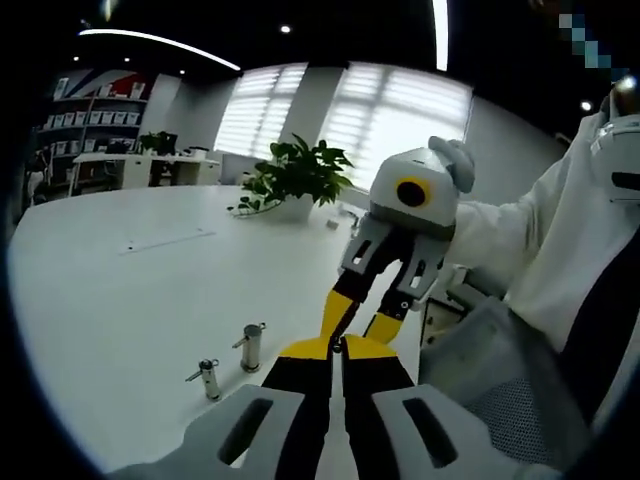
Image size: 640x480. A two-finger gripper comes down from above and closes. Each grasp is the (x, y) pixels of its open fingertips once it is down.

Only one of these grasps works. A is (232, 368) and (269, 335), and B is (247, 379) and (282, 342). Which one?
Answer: A

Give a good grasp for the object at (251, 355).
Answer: [[239, 337], [260, 361]]

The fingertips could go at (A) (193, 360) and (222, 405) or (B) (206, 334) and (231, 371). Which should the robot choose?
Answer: A

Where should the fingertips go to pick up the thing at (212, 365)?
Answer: [[184, 370], [234, 388]]

